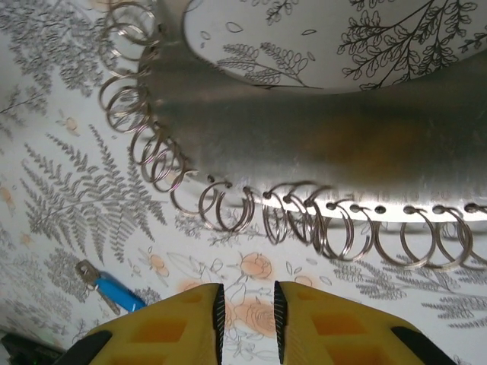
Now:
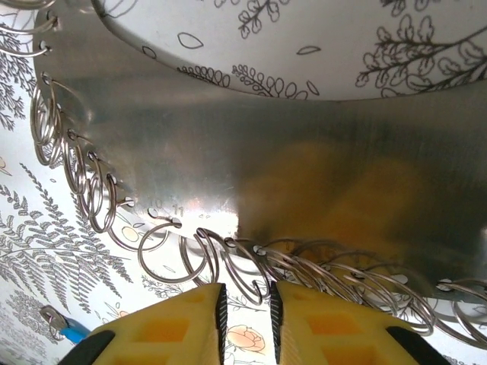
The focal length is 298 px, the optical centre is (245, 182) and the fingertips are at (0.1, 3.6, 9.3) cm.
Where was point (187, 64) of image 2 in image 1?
[231, 43]
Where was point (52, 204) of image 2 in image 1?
[108, 159]
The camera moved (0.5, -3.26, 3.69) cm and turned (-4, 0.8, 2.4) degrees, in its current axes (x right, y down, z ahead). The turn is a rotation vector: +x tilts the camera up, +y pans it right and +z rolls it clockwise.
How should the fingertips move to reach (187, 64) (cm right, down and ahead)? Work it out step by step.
Match in image 1: (231, 43)
Lens distortion: small
Corrected for the turn = (231, 43) rotated by (4, -0.8, -2.4) degrees = (220, 17)
Parallax in y = 17 - 64 = -47 px
Pixels from centre = 17 - 182 = -165 px
Depth = (focal length * move down - pixels from centre * move ahead) / parallax = (298 * (-3.26) - (-165) * 3.69) / (-47) = (-971.48 - (-608.85)) / (-47) = -362.63 / (-47) = 7.7 cm
Right of the camera = (x - centre x) * depth / focal length = (187 - 245) * 7.7 / 298 = -1.5 cm
Down from the camera = (y - centre y) * depth / focal length = (64 - 182) * 7.7 / 298 = -3.0 cm
Offset = (right, down, depth) - fingertips = (-1.5, -3.0, 7.7) - (0.1, 3.6, 9.3) = (-1.6, -6.6, -1.6) cm
Between the fingers? no
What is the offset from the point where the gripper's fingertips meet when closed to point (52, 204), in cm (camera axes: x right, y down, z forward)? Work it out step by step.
Match in image 1: (108, 159)
Lens distortion: small
Corrected for the turn = (108, 159) rotated by (4, -0.8, -2.4) degrees = (101, 144)
Parallax in y = 144 - 204 = -60 px
Pixels from centre = 144 - 182 = -38 px
Depth = (focal length * move down - pixels from centre * move ahead) / parallax = (298 * (-3.26) - (-38) * 3.69) / (-60) = (-971.48 - (-140.22)) / (-60) = -831.26 / (-60) = 13.9 cm
Right of the camera: about -9.2 cm
Down from the camera: about 1.1 cm
Offset = (right, down, depth) - fingertips = (-9.2, 1.1, 13.9) - (0.1, 3.6, 9.3) = (-9.3, -2.5, 4.6) cm
Between the fingers? no
